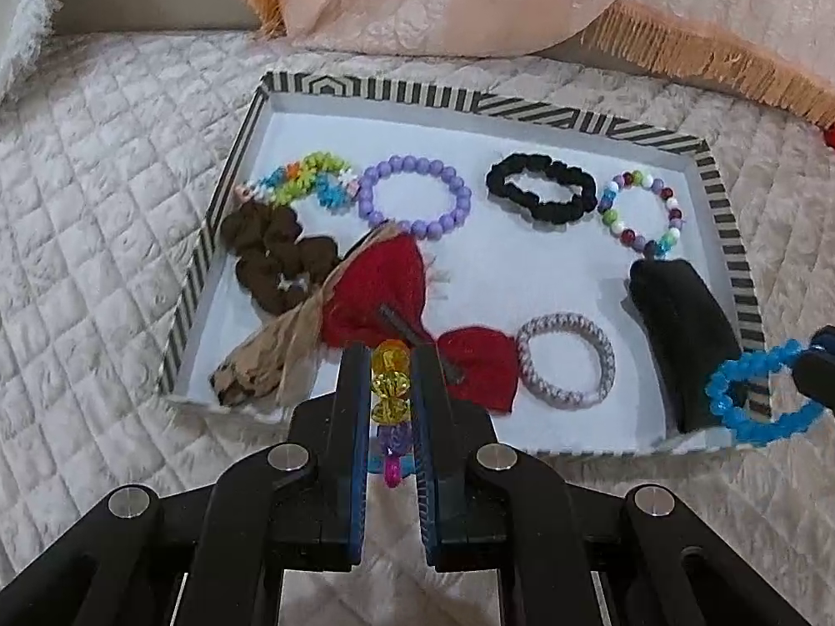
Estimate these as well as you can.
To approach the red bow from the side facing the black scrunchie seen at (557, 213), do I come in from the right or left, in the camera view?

Right

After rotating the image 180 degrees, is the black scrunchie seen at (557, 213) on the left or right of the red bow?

Left

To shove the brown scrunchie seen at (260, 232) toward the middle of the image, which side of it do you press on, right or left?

Left

